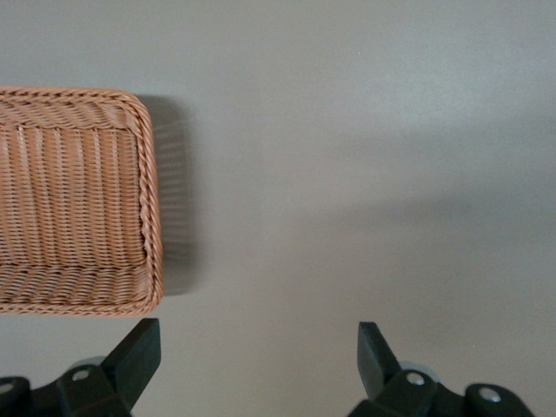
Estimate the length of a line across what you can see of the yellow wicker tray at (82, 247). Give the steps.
Physical span ≈ 24.7 cm
Edge pixels: (81, 89), (81, 314)
Span in the image = 314 - 89 = 225 px
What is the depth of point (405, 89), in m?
0.394
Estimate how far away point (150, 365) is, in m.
0.141
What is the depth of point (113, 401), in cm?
8.5
